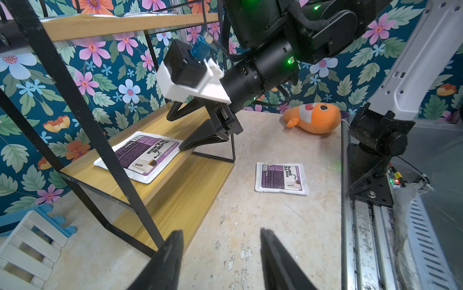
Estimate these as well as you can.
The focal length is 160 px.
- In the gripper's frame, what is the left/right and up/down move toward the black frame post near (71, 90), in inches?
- left 4.6 in / up 2.7 in
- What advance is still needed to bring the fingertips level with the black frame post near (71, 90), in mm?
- approximately 67 mm
